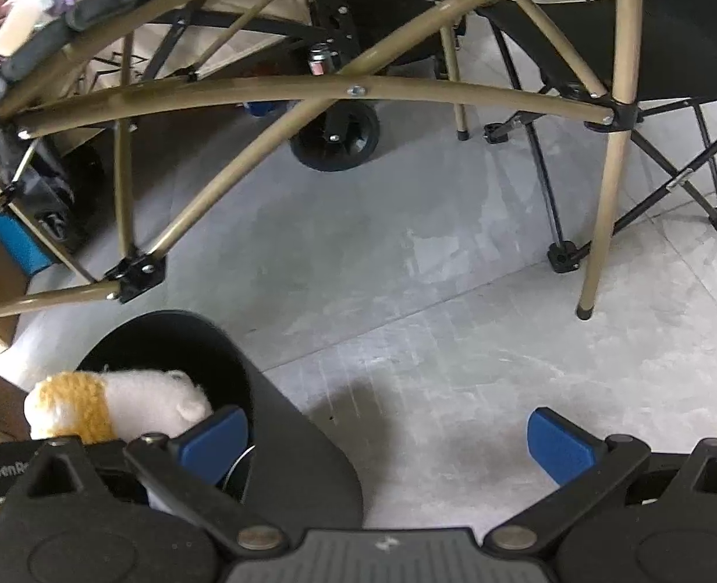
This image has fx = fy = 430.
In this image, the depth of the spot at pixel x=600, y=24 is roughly 0.461 meters.
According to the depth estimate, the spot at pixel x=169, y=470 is 0.075 meters from the camera.
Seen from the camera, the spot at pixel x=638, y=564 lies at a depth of 0.041 meters.
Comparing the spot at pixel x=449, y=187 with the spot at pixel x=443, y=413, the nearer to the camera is the spot at pixel x=443, y=413.
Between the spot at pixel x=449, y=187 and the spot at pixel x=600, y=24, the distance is 0.375 meters.
